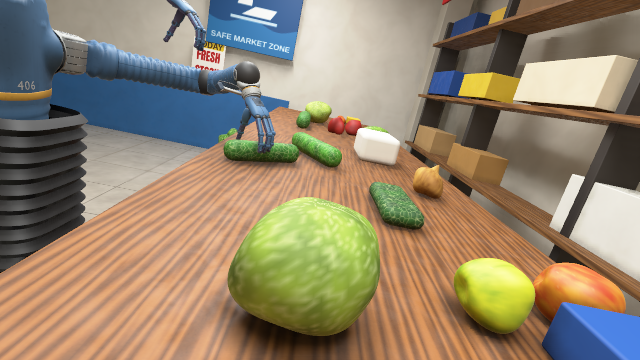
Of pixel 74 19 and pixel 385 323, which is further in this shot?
pixel 74 19

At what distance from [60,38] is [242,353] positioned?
117.2 cm

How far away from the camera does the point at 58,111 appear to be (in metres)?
1.10

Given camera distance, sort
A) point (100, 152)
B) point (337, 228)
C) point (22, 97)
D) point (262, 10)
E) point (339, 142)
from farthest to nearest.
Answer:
1. point (262, 10)
2. point (100, 152)
3. point (339, 142)
4. point (22, 97)
5. point (337, 228)

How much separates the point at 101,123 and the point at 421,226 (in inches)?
190.03

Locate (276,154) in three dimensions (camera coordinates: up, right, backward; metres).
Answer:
(0.088, -0.150, -1.135)

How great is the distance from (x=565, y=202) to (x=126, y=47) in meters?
4.88

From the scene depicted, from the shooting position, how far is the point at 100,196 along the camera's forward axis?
2.49 metres

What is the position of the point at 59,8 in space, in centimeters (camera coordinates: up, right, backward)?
(214.0, -325.0, -410.2)

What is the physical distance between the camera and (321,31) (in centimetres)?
419.8

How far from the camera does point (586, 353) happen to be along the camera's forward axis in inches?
16.28

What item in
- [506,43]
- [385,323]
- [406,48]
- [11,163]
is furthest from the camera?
[406,48]

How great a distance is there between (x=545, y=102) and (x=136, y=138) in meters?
4.33

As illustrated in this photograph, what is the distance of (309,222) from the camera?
14.63 inches

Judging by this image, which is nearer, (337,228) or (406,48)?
(337,228)

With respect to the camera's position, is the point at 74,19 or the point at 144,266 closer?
the point at 144,266

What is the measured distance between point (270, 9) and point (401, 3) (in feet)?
5.35

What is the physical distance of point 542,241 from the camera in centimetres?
226.7

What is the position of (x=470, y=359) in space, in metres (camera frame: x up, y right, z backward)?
(-0.235, 0.197, -0.430)

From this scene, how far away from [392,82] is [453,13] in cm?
103.0

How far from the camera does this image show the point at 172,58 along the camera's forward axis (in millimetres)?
4276

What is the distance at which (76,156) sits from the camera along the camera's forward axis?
1054 mm

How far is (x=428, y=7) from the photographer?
13.545 feet
